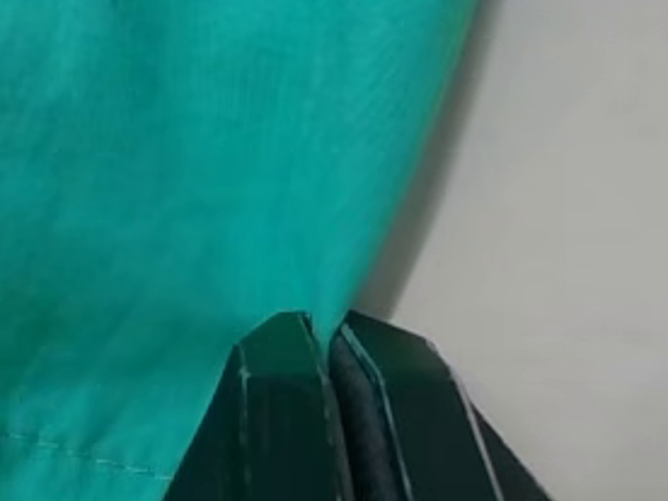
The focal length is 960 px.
What's nearer the camera in this picture, the spot at (x=463, y=475) or the spot at (x=248, y=127)? the spot at (x=463, y=475)
So how far is the spot at (x=538, y=373) from the spot at (x=148, y=434)? 4.0cm
From where this photo was taken, how far away is the spot at (x=93, y=88)? 9.5cm
what depth is the spot at (x=279, y=95) at 9.8cm
Range to the spot at (x=538, y=373)? 10.0cm
I'm checking: the spot at (x=148, y=434) further than 6cm from the camera? yes
distance from camera to the spot at (x=507, y=313)? 10.2cm
